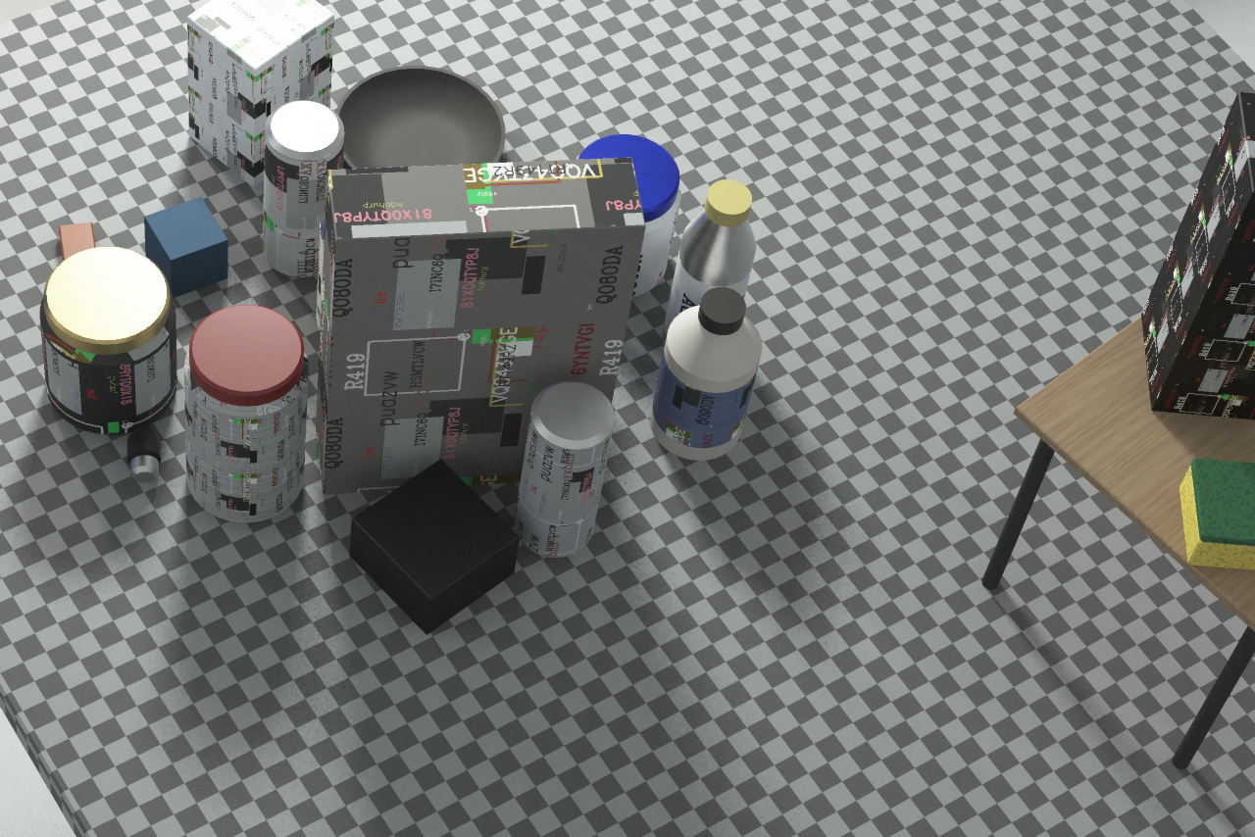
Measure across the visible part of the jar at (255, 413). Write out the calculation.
Physical span ≈ 7.5 cm
Opposite edges: (185, 413), (306, 413)
Span in the image = 306 − 185 = 121 px
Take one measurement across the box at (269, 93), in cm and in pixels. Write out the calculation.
Physical span ≈ 10.0 cm
Opposite edges: (188, 93), (330, 93)
Span in the image = 330 − 188 = 142 px
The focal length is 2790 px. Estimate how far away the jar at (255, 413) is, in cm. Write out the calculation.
Distance from the camera = focal length × physical span / span in the image = 2790 × 7.5 / 121 = 172.9 cm
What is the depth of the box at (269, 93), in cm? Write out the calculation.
Distance from the camera = focal length × physical span / span in the image = 2790 × 10.0 / 142 = 196.5 cm
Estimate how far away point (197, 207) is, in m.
1.930
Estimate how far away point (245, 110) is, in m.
1.942
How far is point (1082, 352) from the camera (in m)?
2.003
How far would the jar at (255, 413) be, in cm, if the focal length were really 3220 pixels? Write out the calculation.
Distance from the camera = focal length × physical span / span in the image = 3220 × 7.5 / 121 = 199.6 cm
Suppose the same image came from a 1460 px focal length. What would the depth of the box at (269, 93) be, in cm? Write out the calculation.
Distance from the camera = focal length × physical span / span in the image = 1460 × 10.0 / 142 = 102.8 cm
